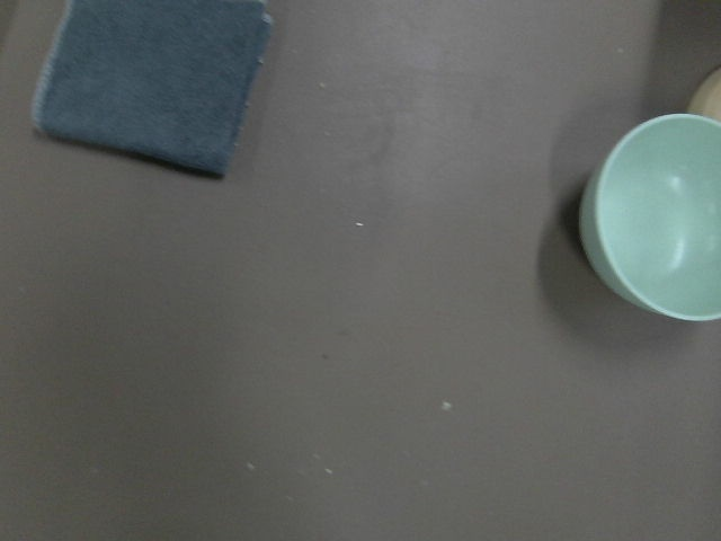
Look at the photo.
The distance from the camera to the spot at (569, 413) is 363 millimetres.
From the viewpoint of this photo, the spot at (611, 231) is 368 millimetres away.
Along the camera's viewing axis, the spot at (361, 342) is 348 millimetres out.
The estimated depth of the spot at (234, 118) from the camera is 341 millimetres.
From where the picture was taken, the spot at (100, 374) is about 326 millimetres away.
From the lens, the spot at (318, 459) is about 338 millimetres away.
